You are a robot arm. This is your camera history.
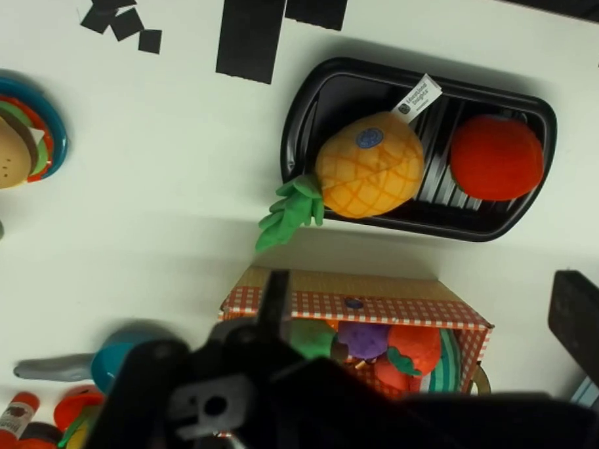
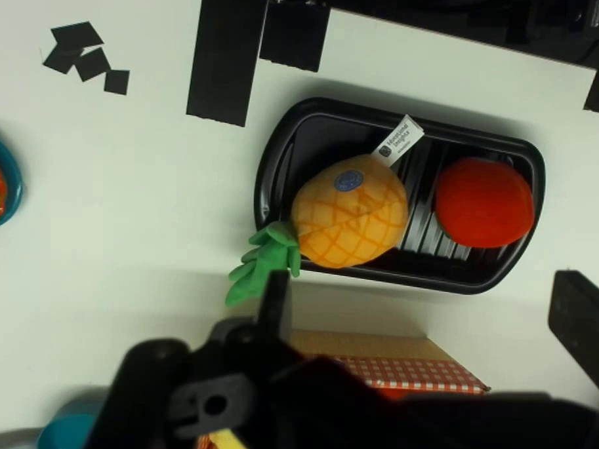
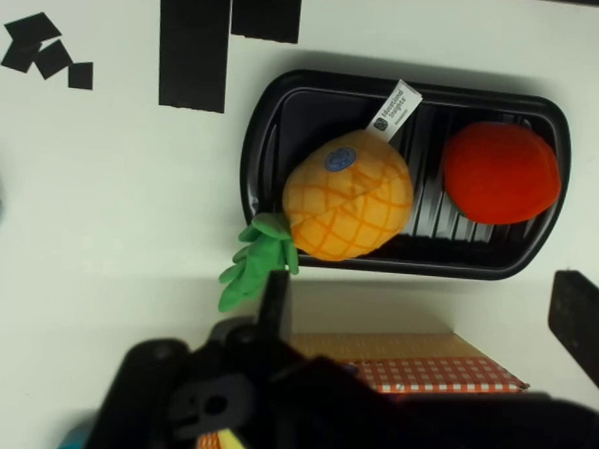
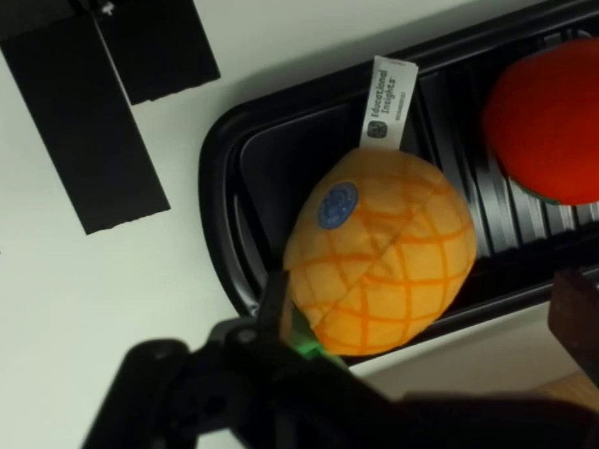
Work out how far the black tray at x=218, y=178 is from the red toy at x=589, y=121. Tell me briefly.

Roughly 17 cm.

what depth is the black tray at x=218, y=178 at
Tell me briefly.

Depth: 24 cm.

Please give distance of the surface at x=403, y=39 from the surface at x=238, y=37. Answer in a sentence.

I get 9 cm.

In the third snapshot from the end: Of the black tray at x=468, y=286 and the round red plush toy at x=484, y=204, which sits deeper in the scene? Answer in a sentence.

The black tray is the more distant one.

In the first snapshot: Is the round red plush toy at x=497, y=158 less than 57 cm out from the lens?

yes

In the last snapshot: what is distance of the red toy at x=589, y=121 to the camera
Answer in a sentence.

It's roughly 19 cm from the lens.

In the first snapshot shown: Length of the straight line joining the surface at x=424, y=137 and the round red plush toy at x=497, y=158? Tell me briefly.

8 cm

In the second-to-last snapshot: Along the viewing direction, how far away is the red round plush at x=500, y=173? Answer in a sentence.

The camera is 33 cm from the red round plush at x=500, y=173.

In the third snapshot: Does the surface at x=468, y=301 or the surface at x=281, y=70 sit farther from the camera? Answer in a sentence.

The surface at x=468, y=301 is more distant.

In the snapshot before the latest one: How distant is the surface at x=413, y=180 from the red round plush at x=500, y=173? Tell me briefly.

Close to 8 cm.

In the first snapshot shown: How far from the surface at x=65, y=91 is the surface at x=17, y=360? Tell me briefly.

Roughly 37 cm in a straight line.

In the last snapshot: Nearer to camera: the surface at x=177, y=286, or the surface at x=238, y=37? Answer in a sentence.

That would be the surface at x=238, y=37.

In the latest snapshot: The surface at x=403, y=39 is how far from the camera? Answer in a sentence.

I'd say 25 cm.

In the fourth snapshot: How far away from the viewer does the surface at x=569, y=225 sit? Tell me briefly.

Roughly 27 cm.

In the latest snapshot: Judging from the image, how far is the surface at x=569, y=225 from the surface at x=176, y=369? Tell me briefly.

Approximately 25 cm.

